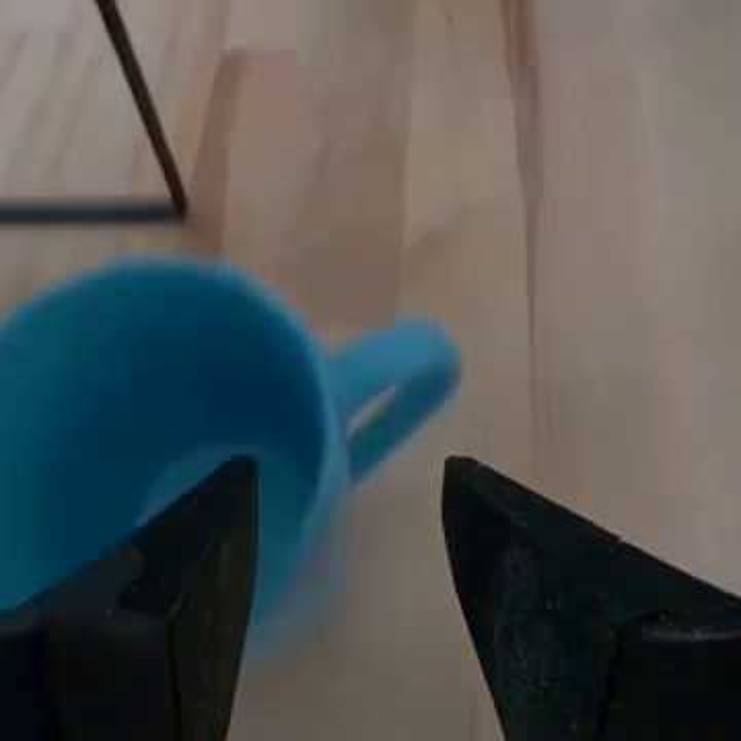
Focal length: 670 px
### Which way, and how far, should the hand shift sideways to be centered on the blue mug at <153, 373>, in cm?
For the blue mug at <153, 373>: 5.0 cm left.

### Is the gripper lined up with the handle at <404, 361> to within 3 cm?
Yep

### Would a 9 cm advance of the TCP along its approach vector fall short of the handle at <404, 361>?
Nope

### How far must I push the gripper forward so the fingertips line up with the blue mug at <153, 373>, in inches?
About 2.8 in.

